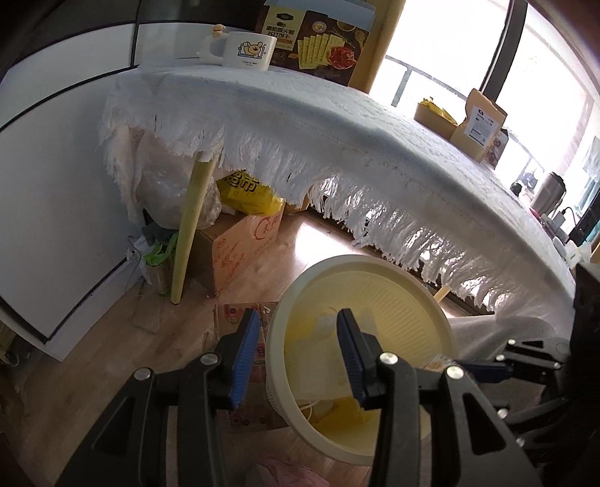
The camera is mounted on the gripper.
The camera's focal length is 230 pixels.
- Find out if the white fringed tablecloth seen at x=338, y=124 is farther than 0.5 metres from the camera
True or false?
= false
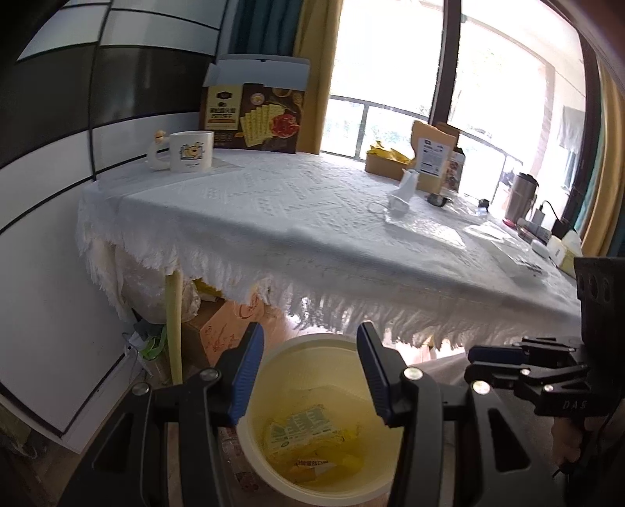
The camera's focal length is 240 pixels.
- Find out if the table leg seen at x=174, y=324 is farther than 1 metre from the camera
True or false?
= false
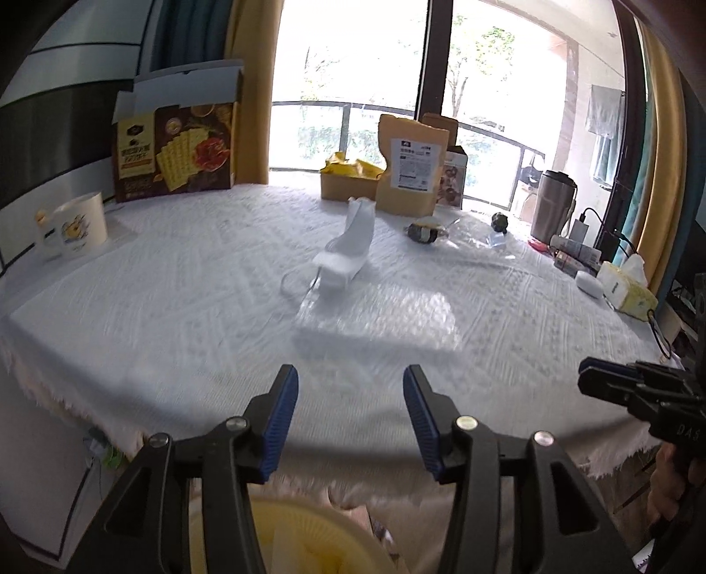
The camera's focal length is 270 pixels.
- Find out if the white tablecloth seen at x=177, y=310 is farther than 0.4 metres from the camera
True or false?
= false
